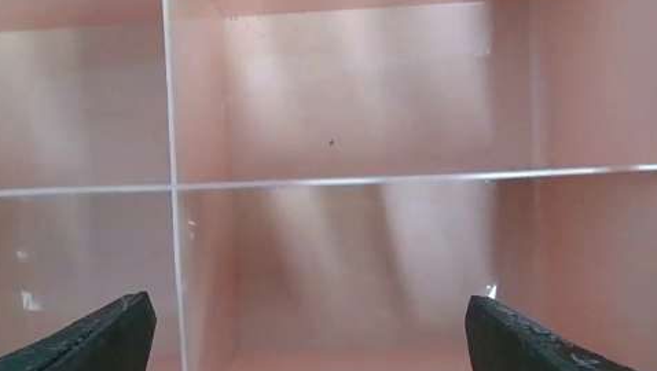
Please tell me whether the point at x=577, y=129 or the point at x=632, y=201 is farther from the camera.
point at x=577, y=129

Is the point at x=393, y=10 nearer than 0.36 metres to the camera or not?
yes

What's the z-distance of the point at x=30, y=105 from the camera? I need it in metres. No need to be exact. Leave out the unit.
0.21

